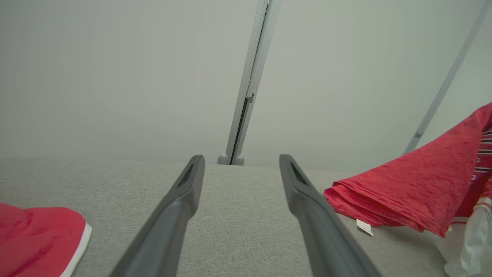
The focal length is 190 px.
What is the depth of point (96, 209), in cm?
24.0
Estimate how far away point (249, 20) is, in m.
0.593
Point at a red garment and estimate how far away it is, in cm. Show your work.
Position in the image: (407, 192)
Endpoints: (410, 152), (448, 227)
Apparent span = √((448 - 410)² + (227 - 152)²) = 84 px
Real span ≈ 13.7 cm
Depth = focal length × real span / apparent span = 190 × 13.7 / 84 = 31.0 cm
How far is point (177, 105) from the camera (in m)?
0.636
